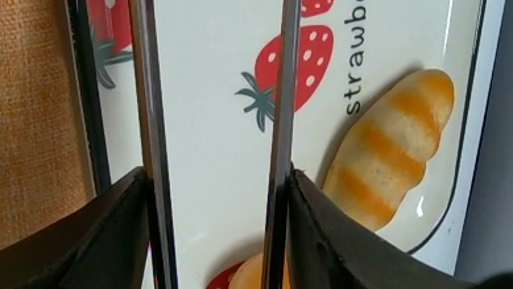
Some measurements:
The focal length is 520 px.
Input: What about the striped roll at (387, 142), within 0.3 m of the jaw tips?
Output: yes
